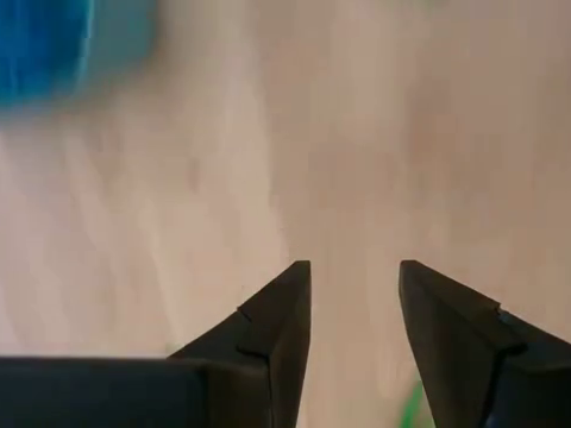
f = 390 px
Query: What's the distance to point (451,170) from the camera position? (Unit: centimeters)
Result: 19.3 cm
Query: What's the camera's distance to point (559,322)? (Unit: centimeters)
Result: 19.3 cm
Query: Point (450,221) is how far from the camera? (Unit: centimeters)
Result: 19.9 cm
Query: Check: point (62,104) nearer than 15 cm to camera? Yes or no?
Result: no
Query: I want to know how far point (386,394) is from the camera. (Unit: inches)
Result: 9.2 in
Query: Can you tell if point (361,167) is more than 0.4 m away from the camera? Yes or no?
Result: no
